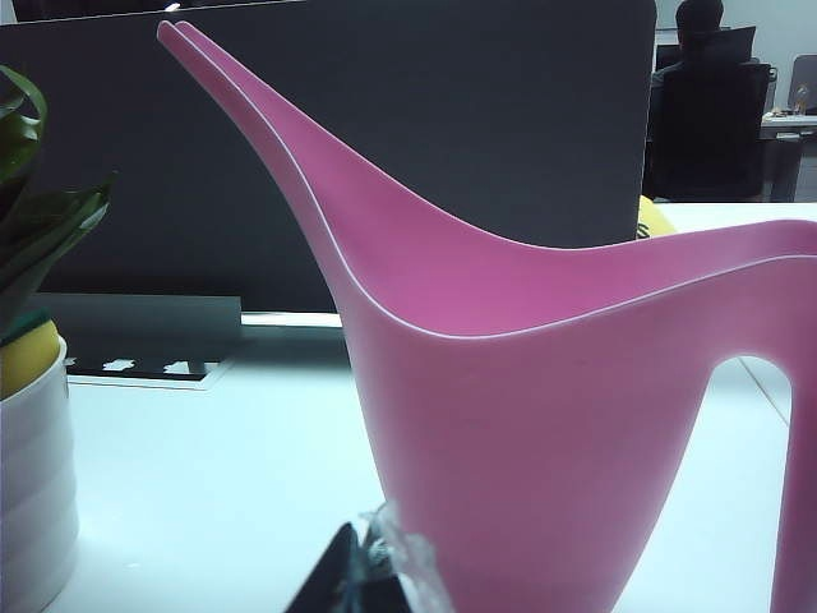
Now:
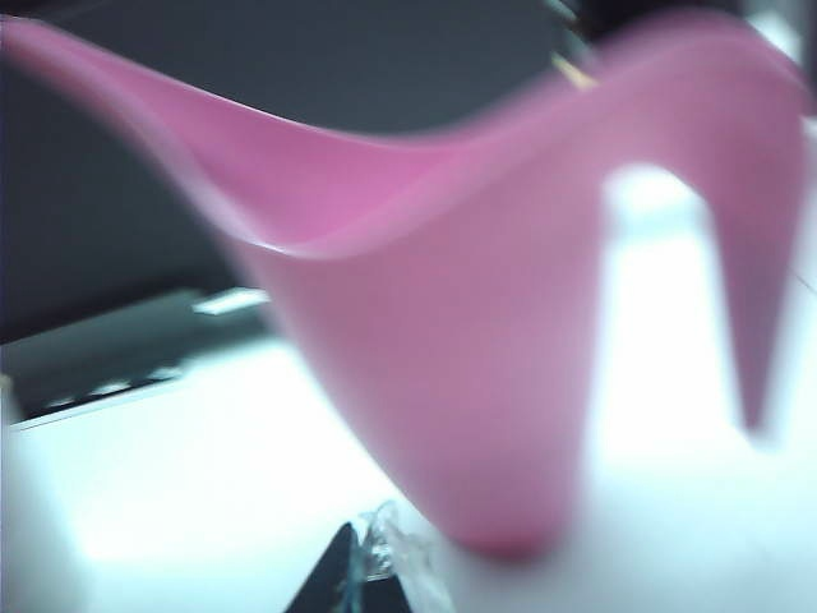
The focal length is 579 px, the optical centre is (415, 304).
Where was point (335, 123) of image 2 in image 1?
[430, 192]
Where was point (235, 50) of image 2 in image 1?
[363, 104]
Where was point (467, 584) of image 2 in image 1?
out of view
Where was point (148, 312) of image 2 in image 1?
[200, 308]
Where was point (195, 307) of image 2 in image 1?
[244, 318]
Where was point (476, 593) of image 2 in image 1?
out of view
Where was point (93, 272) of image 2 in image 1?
[162, 256]
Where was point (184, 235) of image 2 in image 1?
[257, 249]
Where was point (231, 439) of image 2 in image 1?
[251, 458]
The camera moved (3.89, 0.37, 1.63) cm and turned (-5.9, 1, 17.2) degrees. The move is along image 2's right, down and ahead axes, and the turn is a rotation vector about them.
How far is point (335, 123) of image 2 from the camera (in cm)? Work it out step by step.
Same point in image 1: (430, 192)
Lens distortion: small
With the camera's turn undone = (430, 192) rotated by (5.9, -1, -17.2) degrees = (377, 132)
Parallax in x = 377 - 335 = 42 px
Pixels from centre = 377 - 415 = -38 px
Depth = (focal length * move right - pixels from centre * move ahead) / parallax = (579 * 3.89 - (-38) * 1.63) / 42 = (2252.31 - (-61.94)) / 42 = 2314.25 / 42 = 55.1 cm
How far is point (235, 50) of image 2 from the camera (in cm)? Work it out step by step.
Same point in image 1: (363, 104)
Lens distortion: small
With the camera's turn undone = (363, 104) rotated by (5.9, -1, -17.2) degrees = (282, 62)
Parallax in x = 282 - 235 = 47 px
Pixels from centre = 282 - 415 = -133 px
Depth = (focal length * move right - pixels from centre * move ahead) / parallax = (579 * 3.89 - (-133) * 1.63) / 47 = (2252.31 - (-216.79)) / 47 = 2469.1 / 47 = 52.5 cm
